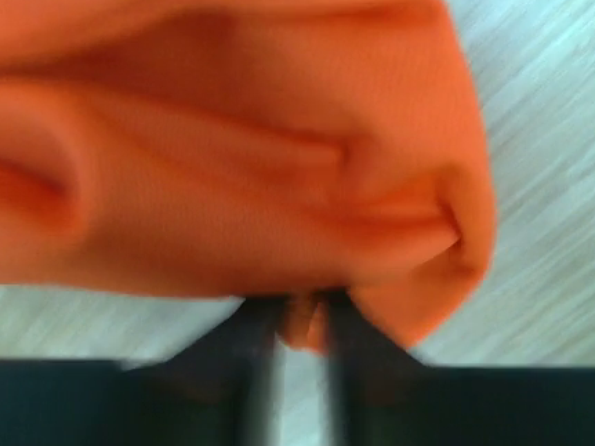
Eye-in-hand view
**Let me check the distance from the surface at (318, 25) to the orange cloth at (210, 142). Answer in centimetres. Digits only.**
3.6

**Let me check the distance from the surface at (352, 8) to the surface at (445, 136). Answer in centimetres. Digits only.**
3.4

**Let me check the distance from the surface at (160, 142) to the surface at (548, 2). Answer in centimetres. Digits only.**
9.2

**Let me check the distance from the surface at (504, 359) to the surface at (381, 235). Answer in centimetres. Digits only.**
6.5

**What's the camera depth reading for the surface at (352, 8) (centimetres)? Digits only.**
11.4

**Is the gap between the camera and the orange cloth at (210, 142) smaller than 7 centimetres? Answer yes or no.**
no

